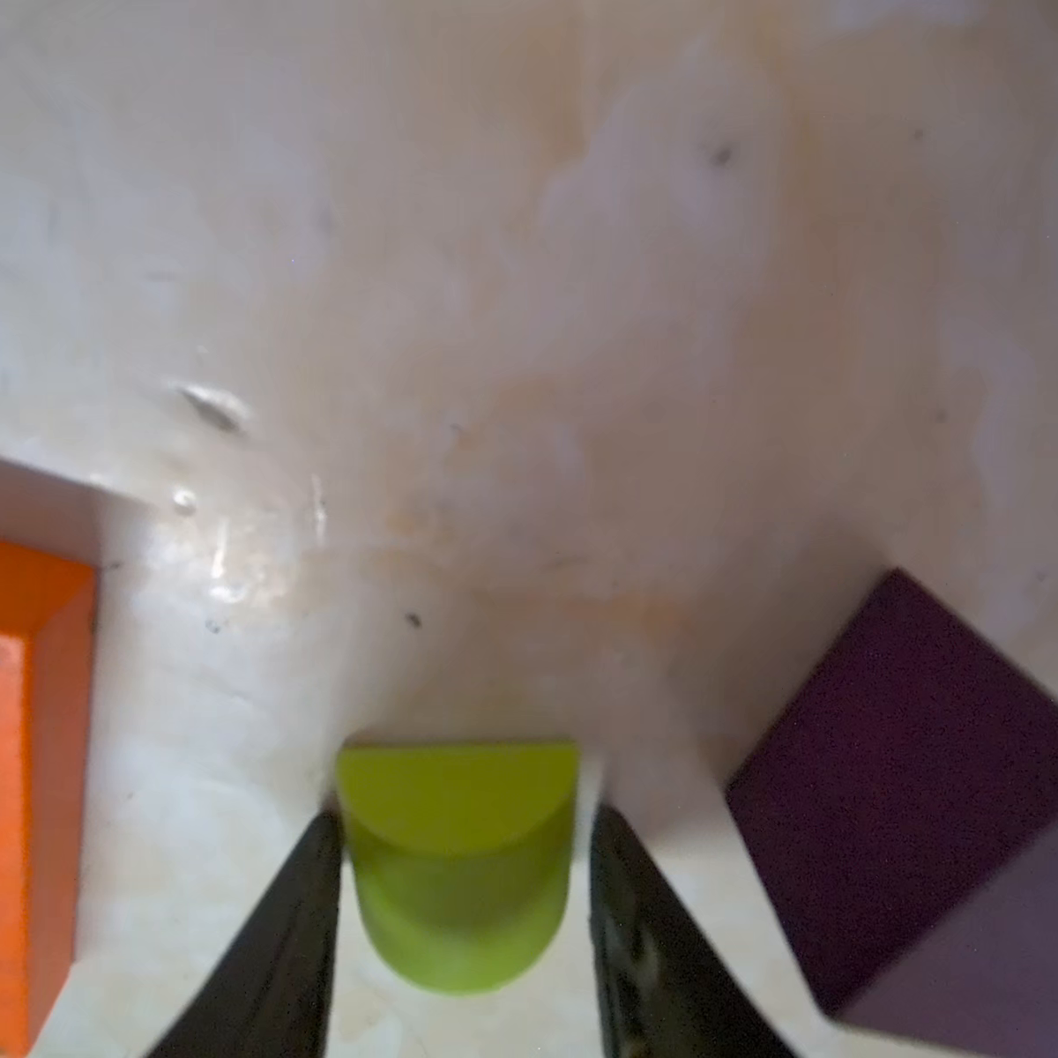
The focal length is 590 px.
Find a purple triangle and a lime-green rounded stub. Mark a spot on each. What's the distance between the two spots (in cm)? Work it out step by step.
Purple triangle: at (924, 797), depth ≈ 6.6 cm
Lime-green rounded stub: at (458, 860), depth ≈ 7.9 cm
Gap in the image plane ≈ 5.3 cm
Depth gap = 7.9 − 6.6 = 1.3 cm
Total distance = √(gap in the image plane² + depth gap²) = √(5.3² + 1.3²) = 5.5 cm
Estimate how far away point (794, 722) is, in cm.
8.5
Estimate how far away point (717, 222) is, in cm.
6.1
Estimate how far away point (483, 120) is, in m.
0.057
